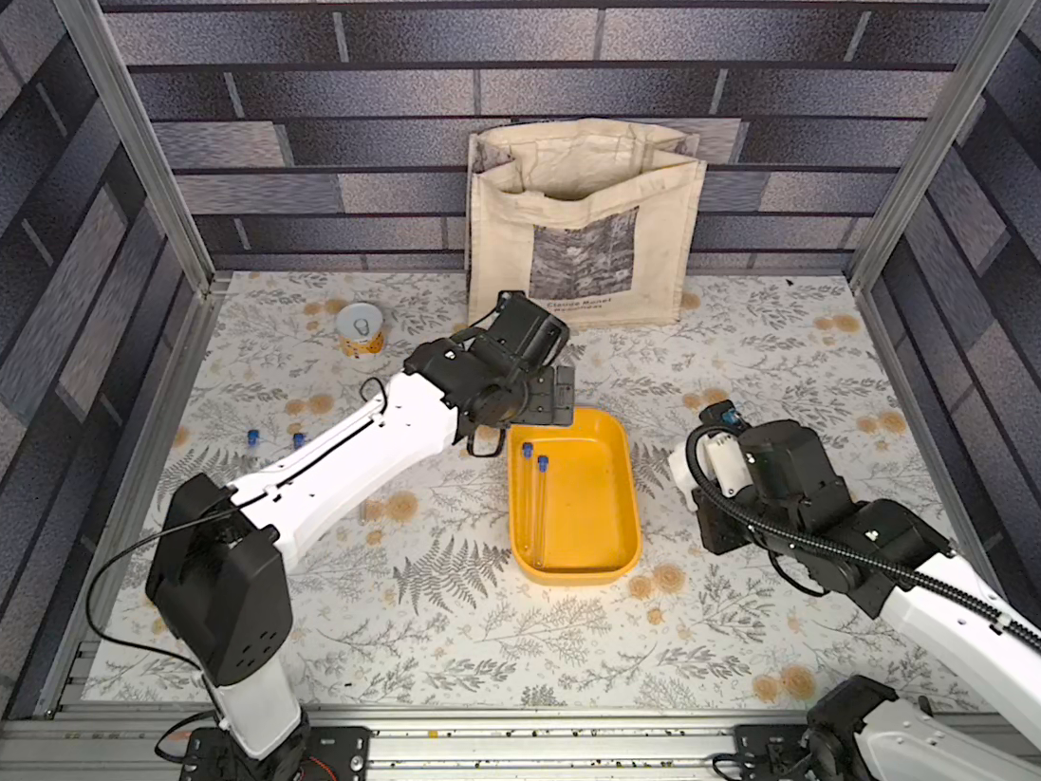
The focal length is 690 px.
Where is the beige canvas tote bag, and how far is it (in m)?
(581, 223), 0.950 m
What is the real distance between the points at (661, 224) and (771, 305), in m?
0.311
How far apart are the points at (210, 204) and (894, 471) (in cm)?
114.7
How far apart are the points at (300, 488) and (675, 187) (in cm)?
70.1
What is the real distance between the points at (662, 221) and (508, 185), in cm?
23.9
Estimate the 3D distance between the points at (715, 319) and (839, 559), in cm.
66.9
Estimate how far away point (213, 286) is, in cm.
125.2
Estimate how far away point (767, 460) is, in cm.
60.9
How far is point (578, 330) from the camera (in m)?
1.152
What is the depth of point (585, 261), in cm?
102.8
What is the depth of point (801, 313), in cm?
118.4
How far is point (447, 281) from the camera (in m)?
1.231
